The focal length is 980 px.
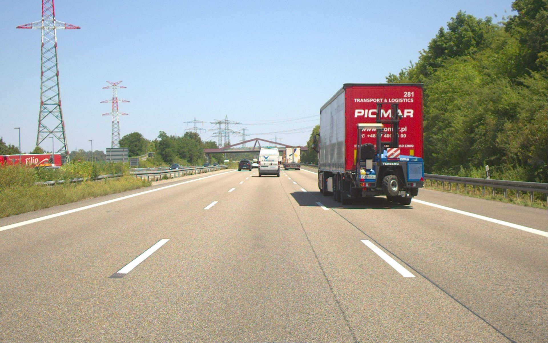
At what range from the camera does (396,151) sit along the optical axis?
30.4m

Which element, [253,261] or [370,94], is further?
[370,94]

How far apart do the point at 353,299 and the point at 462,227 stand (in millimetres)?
11922

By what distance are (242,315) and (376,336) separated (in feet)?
5.60

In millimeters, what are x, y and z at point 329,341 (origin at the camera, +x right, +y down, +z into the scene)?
(482, 1449, 8236)

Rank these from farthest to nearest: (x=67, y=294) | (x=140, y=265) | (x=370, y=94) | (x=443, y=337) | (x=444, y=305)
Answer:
(x=370, y=94) > (x=140, y=265) > (x=67, y=294) > (x=444, y=305) > (x=443, y=337)

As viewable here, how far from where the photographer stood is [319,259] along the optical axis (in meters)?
15.0

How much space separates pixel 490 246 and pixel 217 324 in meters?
9.29

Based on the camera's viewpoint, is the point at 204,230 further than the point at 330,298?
Yes

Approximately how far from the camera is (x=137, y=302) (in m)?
10.4

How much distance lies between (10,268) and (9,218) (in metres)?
12.2

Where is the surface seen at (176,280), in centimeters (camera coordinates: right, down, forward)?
(-120, 141, 1229)

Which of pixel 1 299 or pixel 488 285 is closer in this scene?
pixel 1 299

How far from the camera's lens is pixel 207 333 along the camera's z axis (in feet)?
28.2

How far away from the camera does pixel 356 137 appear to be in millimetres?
30449

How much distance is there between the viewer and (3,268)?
44.3 ft

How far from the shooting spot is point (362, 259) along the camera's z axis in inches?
591

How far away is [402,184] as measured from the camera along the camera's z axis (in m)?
29.4

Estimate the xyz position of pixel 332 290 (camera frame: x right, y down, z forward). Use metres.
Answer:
(0.70, 1.41, 11.31)

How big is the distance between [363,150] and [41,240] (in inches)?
565

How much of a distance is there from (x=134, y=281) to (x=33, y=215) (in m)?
14.5

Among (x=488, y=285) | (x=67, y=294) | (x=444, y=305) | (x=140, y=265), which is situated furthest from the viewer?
(x=140, y=265)

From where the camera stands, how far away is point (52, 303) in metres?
10.3
